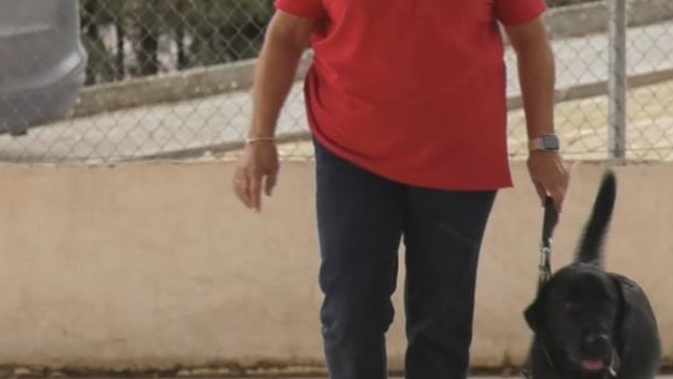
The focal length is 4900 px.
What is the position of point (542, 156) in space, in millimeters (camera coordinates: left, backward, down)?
(-449, -10694, -72)

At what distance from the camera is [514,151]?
54.2ft

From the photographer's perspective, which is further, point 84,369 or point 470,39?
point 84,369

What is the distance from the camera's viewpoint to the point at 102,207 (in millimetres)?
14848

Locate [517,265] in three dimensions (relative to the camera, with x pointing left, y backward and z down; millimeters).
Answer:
(-553, -14993, 233)

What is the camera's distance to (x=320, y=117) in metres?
10.7

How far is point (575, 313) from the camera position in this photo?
10133 mm

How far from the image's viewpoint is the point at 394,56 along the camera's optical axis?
1038 centimetres

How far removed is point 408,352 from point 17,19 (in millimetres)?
6192

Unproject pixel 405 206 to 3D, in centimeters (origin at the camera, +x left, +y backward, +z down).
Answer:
(-15, -1066, 4)

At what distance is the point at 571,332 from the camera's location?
1012cm

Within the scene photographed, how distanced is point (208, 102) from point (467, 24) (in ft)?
21.4

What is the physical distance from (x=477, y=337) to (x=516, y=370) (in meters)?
0.19

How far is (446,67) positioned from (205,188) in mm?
4504

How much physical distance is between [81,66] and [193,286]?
6.67ft

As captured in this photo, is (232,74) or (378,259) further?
(232,74)

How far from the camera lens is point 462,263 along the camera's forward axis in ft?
34.9

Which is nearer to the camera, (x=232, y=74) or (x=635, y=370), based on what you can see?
(x=635, y=370)

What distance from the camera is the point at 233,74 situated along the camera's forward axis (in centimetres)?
1733

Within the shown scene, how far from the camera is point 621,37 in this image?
15134mm

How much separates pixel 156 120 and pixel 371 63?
6.20 metres
